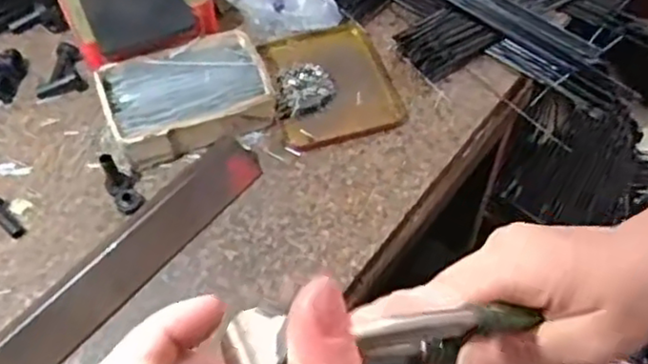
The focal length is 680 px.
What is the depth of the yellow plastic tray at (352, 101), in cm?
58.4
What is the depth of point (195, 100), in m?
0.54
